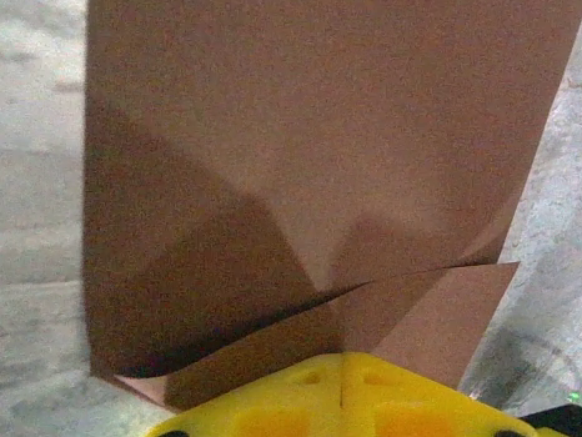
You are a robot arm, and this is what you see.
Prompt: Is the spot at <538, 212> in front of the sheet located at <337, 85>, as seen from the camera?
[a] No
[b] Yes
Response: [a]

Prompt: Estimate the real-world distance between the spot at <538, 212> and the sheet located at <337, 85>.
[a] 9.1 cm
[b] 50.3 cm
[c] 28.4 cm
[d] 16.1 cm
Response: [a]

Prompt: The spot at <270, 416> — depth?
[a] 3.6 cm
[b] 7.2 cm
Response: [b]

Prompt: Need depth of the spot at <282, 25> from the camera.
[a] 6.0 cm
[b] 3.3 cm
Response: [a]

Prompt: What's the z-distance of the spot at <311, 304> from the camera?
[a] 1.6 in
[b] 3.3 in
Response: [b]

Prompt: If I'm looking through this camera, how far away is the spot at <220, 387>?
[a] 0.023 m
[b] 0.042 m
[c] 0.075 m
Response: [c]

